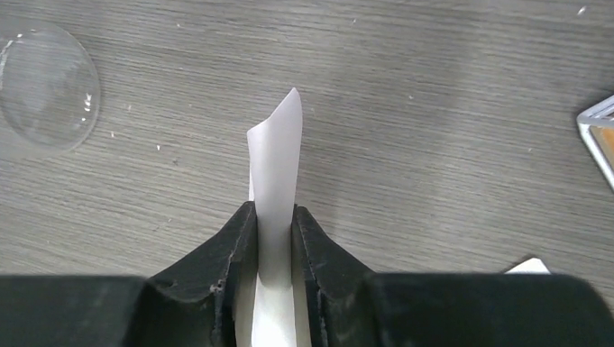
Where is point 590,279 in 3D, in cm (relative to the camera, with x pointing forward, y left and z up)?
(22.9, -15.9, -6.0)

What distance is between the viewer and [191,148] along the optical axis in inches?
9.79

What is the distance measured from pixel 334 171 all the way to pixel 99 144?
0.529 feet

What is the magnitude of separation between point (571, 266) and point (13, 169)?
0.372 m

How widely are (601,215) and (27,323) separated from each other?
0.265 m

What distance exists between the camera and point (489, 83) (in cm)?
21.7

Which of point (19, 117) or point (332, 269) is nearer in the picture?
point (332, 269)

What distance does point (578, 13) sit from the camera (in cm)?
20.5

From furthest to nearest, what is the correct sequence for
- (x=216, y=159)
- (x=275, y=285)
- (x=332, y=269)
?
(x=216, y=159) > (x=275, y=285) > (x=332, y=269)

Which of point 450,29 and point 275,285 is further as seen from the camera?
point 450,29

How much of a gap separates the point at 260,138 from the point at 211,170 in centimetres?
13.4

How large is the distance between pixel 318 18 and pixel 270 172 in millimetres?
133

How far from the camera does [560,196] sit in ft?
0.732

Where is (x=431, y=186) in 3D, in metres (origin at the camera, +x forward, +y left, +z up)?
(0.232, -0.072, -0.007)

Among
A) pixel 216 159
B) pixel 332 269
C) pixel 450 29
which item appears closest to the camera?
pixel 332 269

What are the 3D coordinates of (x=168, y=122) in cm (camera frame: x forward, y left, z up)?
(24.8, 9.0, 3.3)

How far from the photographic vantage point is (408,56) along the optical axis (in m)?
0.220

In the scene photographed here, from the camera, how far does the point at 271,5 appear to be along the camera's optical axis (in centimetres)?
22.5

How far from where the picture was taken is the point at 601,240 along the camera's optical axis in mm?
224

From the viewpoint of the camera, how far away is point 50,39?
0.249 meters

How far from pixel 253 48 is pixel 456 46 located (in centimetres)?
11.4

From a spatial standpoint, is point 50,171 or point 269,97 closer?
point 269,97

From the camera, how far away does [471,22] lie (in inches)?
8.37
